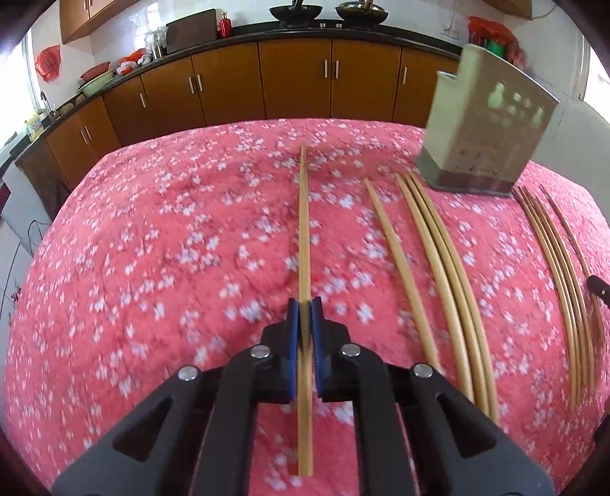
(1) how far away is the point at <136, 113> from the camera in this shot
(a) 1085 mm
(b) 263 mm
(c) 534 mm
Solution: (a) 1085 mm
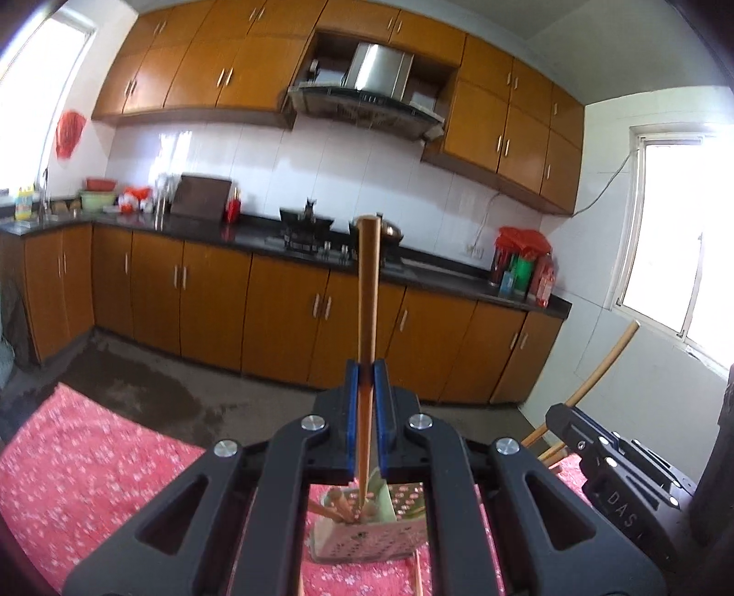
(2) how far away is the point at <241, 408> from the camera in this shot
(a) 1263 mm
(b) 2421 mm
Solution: (a) 1263 mm
